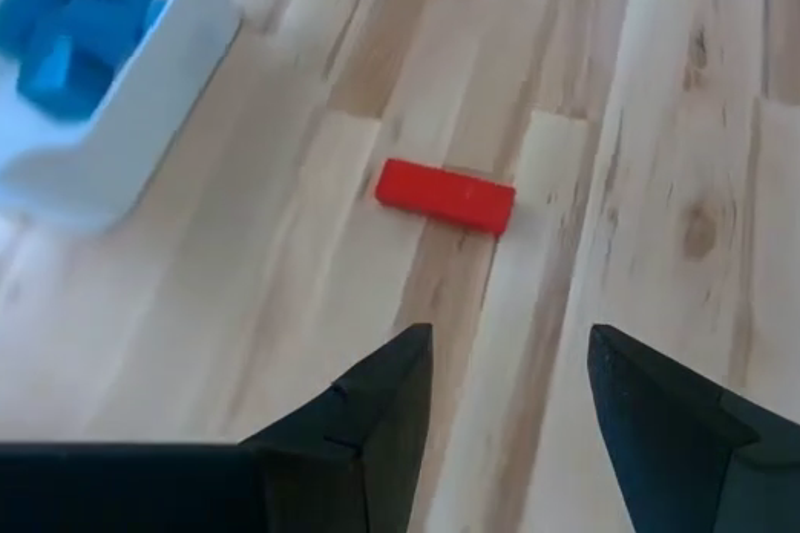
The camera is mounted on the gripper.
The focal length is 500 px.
Is moving the gripper left a move away from the blue block at column 63, row 81? Return a boolean.

false

The red bar at column 459, row 198 left of the hand? Return a boolean.

true

with the blue block at column 63, row 81 as reference, is the red bar at column 459, row 198 up or down in the image

down

